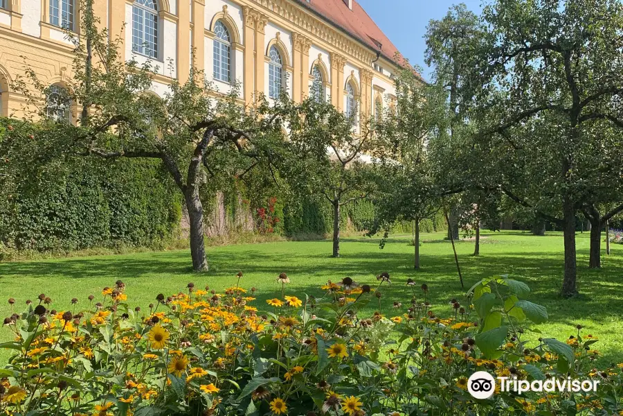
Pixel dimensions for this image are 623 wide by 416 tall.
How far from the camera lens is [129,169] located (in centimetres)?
2025

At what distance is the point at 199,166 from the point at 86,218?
22.4 ft

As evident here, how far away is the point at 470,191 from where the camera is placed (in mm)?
10031

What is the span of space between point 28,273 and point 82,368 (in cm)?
1173

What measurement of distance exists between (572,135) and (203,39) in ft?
75.6

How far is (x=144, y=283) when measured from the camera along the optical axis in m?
10.9

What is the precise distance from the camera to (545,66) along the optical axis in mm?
10477

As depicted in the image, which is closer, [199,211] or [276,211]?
[199,211]

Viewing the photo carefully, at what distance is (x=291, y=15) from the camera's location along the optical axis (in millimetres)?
34812

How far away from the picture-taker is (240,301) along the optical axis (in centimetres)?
325

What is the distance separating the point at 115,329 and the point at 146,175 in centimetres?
1937

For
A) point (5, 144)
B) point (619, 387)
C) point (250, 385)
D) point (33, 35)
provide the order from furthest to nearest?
1. point (33, 35)
2. point (5, 144)
3. point (619, 387)
4. point (250, 385)

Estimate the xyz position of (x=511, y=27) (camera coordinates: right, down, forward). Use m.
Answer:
(4.02, -3.62, 9.80)

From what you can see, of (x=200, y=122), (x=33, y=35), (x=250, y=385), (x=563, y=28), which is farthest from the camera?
(x=33, y=35)

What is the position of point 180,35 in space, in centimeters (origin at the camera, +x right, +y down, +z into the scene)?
(-700, -922, 2608)

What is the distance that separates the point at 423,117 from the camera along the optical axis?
1844cm

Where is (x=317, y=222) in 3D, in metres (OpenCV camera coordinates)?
(0.40, 0.96, 33.16)

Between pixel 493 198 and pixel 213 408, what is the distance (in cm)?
879

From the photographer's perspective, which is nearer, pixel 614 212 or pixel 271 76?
pixel 614 212

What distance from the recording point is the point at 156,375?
244 centimetres

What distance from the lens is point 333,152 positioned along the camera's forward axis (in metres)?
36.2

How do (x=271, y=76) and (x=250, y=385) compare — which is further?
(x=271, y=76)

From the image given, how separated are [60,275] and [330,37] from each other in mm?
32186
